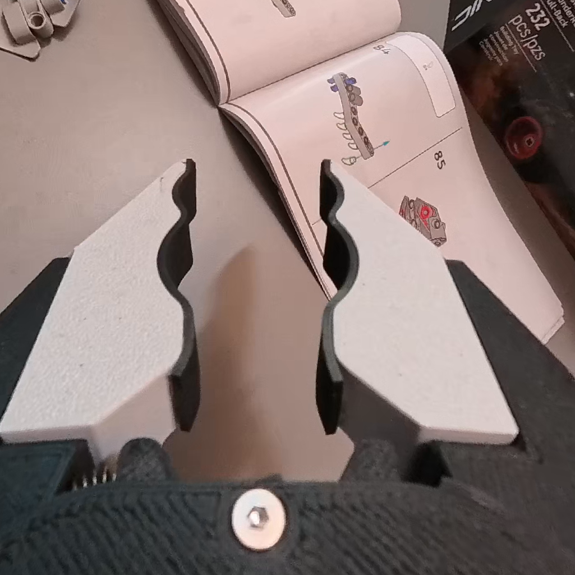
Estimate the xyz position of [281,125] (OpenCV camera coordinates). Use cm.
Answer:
(-0.3, -7.5, 19.3)

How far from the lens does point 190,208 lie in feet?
0.41

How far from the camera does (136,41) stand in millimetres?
182

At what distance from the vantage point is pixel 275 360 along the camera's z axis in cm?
20.1

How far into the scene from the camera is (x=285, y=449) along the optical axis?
0.659ft

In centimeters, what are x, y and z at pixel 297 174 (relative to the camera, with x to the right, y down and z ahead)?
(0.4, -5.3, 19.7)

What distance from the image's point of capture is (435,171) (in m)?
0.24

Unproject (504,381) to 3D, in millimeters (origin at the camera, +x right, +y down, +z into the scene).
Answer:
(32, 13, 75)

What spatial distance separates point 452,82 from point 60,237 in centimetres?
21.4

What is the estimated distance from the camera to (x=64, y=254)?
16.7 cm

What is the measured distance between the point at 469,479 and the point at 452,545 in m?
0.01

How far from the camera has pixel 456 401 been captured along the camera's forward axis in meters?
0.07

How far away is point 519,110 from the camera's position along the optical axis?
249mm

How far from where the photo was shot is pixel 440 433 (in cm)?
6.9
